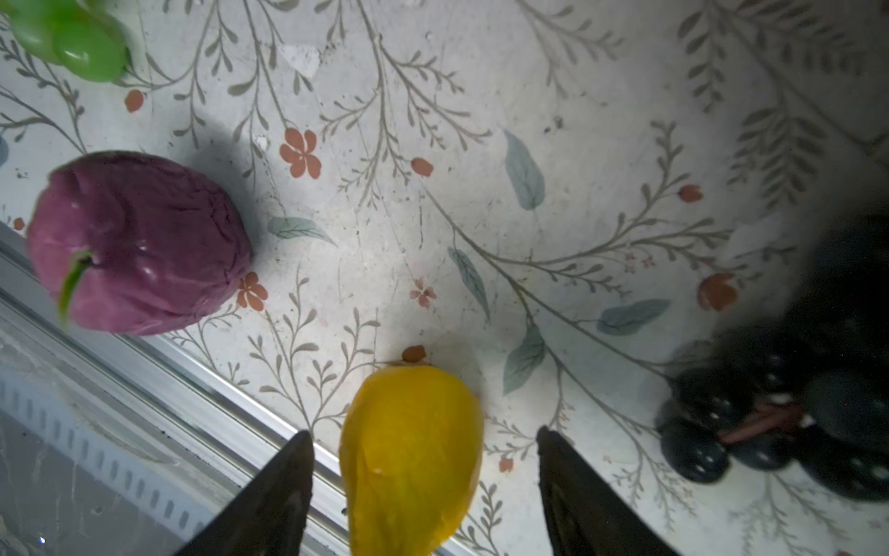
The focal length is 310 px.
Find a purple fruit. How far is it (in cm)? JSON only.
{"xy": [140, 241], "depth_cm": 9.4}
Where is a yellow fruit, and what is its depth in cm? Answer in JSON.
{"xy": [413, 453], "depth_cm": 9.1}
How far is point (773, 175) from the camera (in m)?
0.094
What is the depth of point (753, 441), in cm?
9.6
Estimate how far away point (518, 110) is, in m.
0.104
